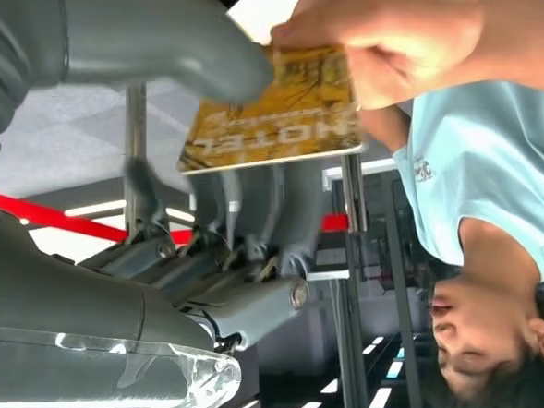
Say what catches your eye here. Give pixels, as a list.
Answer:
- key card [277,112]

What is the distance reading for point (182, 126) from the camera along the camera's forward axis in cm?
239.1

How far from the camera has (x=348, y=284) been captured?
3.390 m

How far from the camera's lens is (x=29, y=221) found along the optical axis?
95.7 centimetres

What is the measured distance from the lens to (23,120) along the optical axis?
2.102 m
